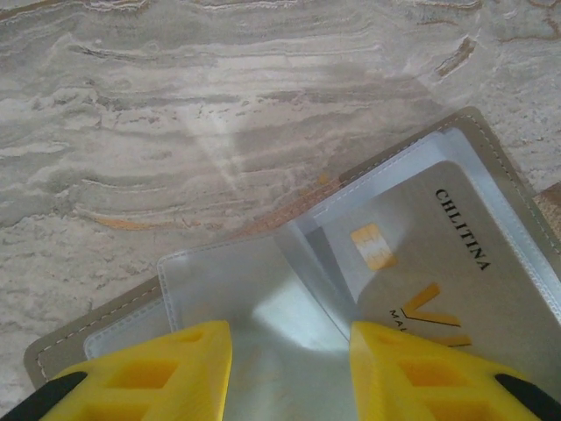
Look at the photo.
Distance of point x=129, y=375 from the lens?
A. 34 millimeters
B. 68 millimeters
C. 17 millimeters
B
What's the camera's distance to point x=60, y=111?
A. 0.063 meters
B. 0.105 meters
B
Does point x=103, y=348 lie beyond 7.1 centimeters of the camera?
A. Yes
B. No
A
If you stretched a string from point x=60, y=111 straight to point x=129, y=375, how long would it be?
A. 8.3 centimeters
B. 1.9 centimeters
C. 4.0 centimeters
A
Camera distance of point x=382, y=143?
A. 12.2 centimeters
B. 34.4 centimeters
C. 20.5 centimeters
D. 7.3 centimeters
A
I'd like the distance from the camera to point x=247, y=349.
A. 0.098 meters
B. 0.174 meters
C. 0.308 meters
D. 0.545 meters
A
